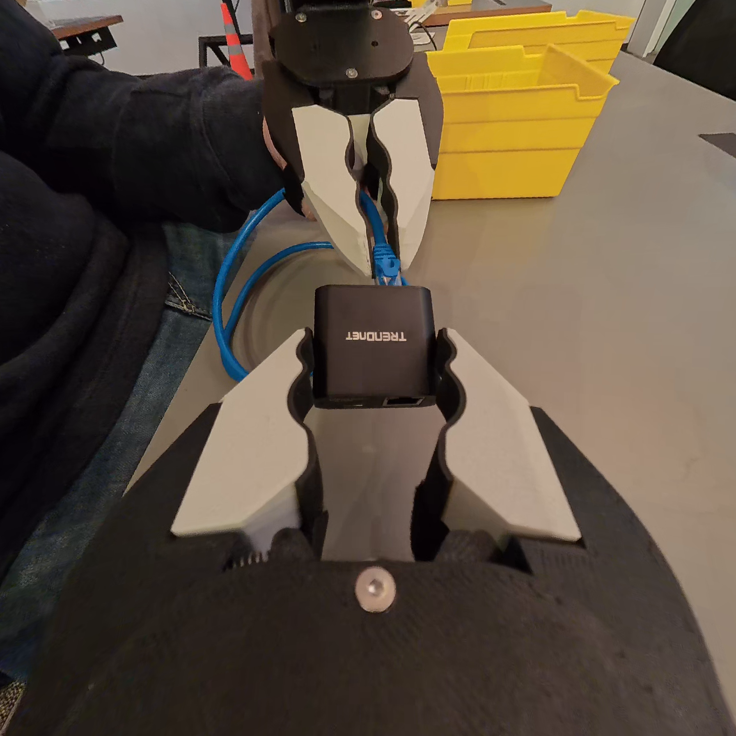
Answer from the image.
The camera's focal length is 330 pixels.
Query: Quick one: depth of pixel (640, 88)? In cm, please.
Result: 61.4cm
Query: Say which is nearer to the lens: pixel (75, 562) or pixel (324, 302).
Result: pixel (324, 302)
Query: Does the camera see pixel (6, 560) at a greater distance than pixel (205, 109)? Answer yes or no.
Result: no
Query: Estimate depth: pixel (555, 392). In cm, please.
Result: 21.2cm
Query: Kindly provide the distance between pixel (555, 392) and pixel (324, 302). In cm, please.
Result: 16.2cm
